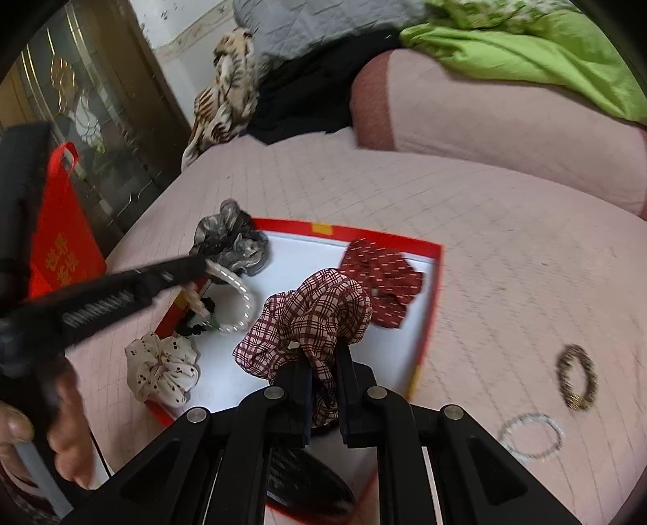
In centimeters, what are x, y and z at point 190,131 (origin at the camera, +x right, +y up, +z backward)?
(-61.5, 62.3, -93.3)

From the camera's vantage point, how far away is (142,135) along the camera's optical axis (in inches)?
30.07

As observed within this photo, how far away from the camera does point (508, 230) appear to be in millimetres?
248

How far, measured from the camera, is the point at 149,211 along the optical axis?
22.99 inches

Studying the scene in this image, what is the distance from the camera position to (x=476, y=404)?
149mm

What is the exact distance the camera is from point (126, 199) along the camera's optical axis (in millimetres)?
784

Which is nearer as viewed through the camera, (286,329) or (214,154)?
(286,329)

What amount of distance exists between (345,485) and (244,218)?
291 millimetres

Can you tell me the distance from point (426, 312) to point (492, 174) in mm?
302

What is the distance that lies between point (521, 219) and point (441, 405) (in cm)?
26.1

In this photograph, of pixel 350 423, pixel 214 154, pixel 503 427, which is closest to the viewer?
pixel 350 423

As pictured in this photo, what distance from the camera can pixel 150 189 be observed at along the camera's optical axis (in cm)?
86.8

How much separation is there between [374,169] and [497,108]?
270mm

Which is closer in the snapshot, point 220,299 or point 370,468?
point 370,468

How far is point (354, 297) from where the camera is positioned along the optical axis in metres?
0.129

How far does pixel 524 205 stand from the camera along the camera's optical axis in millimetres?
269

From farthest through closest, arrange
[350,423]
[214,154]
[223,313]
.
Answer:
1. [214,154]
2. [223,313]
3. [350,423]

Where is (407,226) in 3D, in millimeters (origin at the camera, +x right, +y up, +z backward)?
(102, 45, -291)

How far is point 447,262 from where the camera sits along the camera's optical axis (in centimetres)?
24.5

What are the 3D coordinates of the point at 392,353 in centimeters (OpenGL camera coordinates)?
(5.8, -7.4, -19.3)

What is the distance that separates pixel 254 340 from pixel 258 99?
707 millimetres

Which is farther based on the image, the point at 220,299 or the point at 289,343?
the point at 220,299

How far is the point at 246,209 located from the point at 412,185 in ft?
0.887
